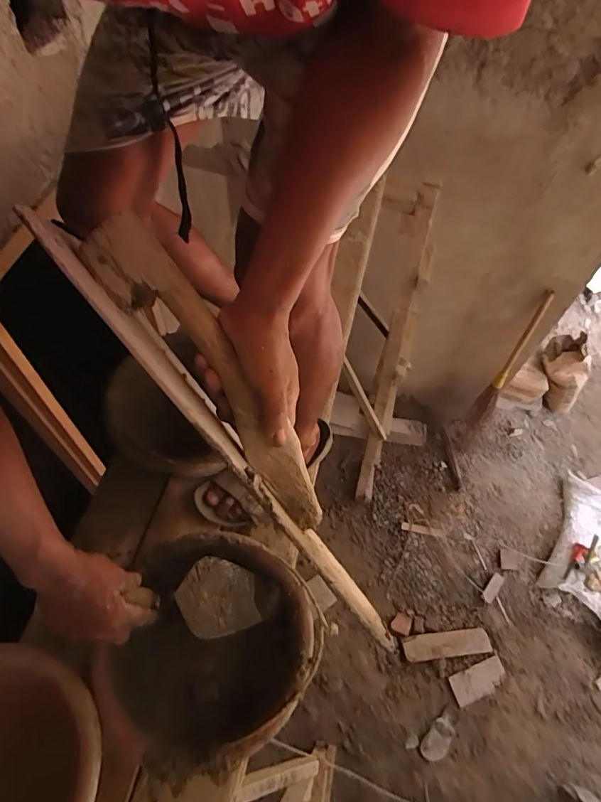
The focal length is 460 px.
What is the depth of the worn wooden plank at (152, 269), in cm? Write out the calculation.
Endpoints: (92, 232), (321, 513)
True size: about 30.9 cm
Apparent size = sqrt((321 - 92)^2 + (513 - 232)^2) = 362 px
Distance = focal length * true size / apparent size = 460 * 30.9 / 362 = 39.3 cm
